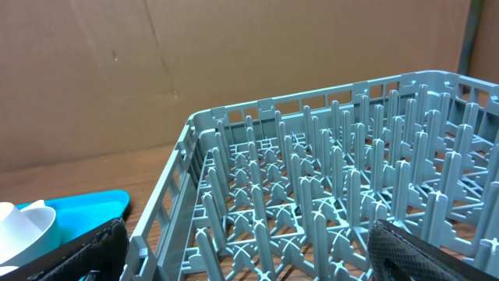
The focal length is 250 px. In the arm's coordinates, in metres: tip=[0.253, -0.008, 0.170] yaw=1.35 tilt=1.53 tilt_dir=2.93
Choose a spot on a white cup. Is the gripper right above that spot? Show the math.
White cup: at (19, 230)
Spot straight below the gripper: below the image
Error right in the image ~ -0.329 m
Error up in the image ~ 0.169 m
Image right, in the arm's axes = (cos(yaw), sin(yaw)) = (cos(1.35), sin(1.35)) = (0.219, 0.976)
Image up, in the arm's axes = (-sin(yaw), cos(yaw)) = (-0.976, 0.219)
Move = error right * image right + error up * image up = -0.329 * (0.219, 0.976) + 0.169 * (-0.976, 0.219) = (-0.237, -0.284) m
Target = tip + move = (0.253, -0.008) + (-0.237, -0.284) = (0.016, -0.292) m
Length of the move = sqrt((-0.237)**2 + (-0.284)**2) = 0.370 m
Lined up (within 0.02 m)? 0.370 >= 0.02, so no
